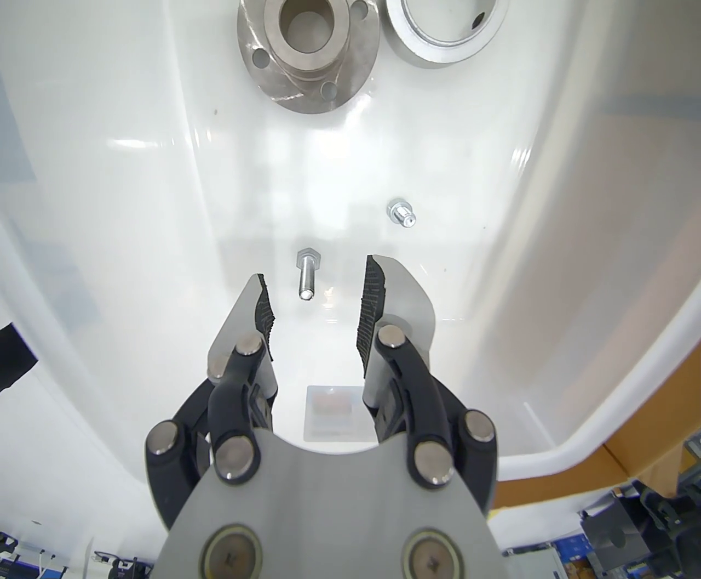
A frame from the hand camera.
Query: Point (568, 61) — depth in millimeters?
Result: 110 millimetres.
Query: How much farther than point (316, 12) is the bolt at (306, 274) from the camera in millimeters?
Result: 57 millimetres.
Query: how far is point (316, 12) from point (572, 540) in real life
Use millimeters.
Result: 6350 millimetres.
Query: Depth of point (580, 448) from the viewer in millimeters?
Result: 111 millimetres.
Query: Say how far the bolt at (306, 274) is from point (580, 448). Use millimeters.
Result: 156 millimetres.
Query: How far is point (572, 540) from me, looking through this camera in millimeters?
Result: 3445 millimetres.
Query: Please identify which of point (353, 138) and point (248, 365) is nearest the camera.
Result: Point (248, 365).
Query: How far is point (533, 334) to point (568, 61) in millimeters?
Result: 135 millimetres.
